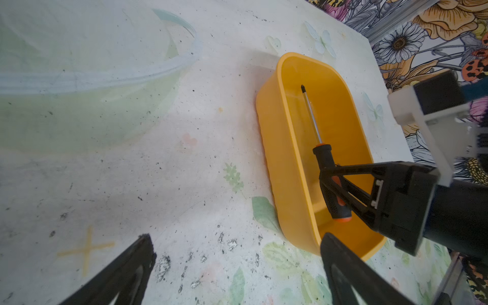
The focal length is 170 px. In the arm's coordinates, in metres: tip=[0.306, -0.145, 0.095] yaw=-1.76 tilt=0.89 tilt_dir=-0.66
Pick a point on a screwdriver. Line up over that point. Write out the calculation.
Screwdriver: pixel (339, 211)
Where the gripper would land: (196, 227)
Offset right in the image ≈ 0.175 m
Offset up in the image ≈ 0.012 m
Image right, in the arm's axes = (cos(yaw), sin(yaw)) = (cos(-1.76), sin(-1.76)) = (-0.188, -0.982)
Image up, in the arm's axes = (-sin(yaw), cos(yaw)) = (0.982, -0.188)
Move = offset right × image right + offset up × image up = 0.175 × (-0.188, -0.982) + 0.012 × (0.982, -0.188) = (-0.021, -0.174) m
Goal = tip + move = (0.306, -0.145) + (-0.021, -0.174) = (0.285, -0.319) m
Length of the move = √((-0.021)² + (-0.174)²) = 0.175 m
Lined up before the move (within 0.02 m)? 0.175 ≥ 0.02, so no
